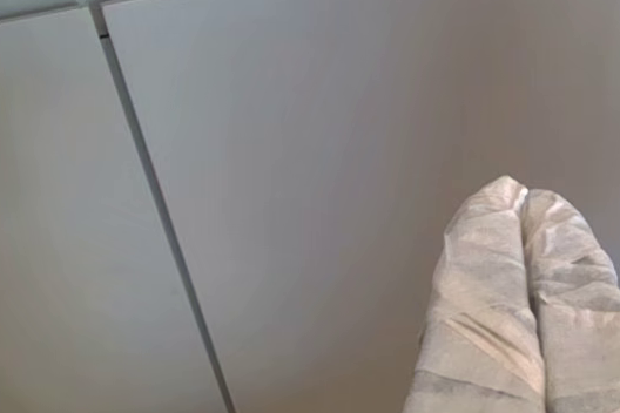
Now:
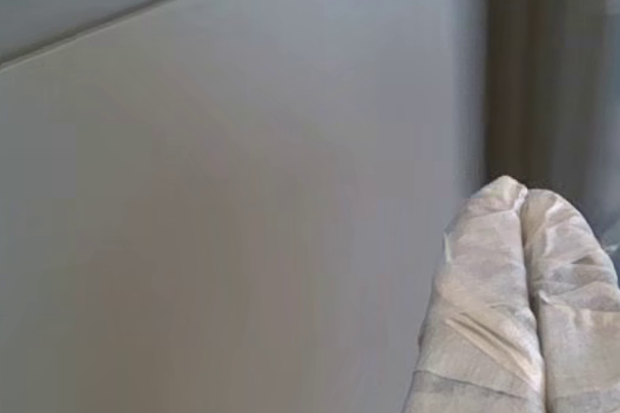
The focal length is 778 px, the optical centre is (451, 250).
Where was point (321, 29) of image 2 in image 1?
out of view
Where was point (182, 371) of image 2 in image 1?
[585, 208]
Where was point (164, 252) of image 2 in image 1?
[615, 102]
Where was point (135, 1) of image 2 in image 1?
out of view
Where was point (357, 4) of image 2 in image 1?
out of view
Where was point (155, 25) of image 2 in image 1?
out of view
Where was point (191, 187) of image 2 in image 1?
out of view
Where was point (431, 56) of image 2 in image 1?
out of view
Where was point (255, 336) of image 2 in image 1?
out of view
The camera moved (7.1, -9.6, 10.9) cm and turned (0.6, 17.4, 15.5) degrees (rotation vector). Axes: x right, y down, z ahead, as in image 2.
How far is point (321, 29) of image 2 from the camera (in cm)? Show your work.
Match in image 1: out of view, so can't triangulate
Estimated depth: about 41.5 cm
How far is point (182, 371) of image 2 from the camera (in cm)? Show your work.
Match in image 1: (585, 208)
Lens distortion: small
With the camera's turn undone = (585, 208) rotated by (-0.6, -17.4, -15.5) degrees = (335, 214)
Shift in y = 214 - 371 = -157 px
Pixels from centre = 214 - 250 = -36 px
Depth = (focal length * move down - pixels from centre * move ahead) / shift = (778 * (-9.6) - (-36) * 10.9) / (-157) = (-7468.8 - (-392.4)) / (-157) = -7076.4 / (-157) = 45.1 cm
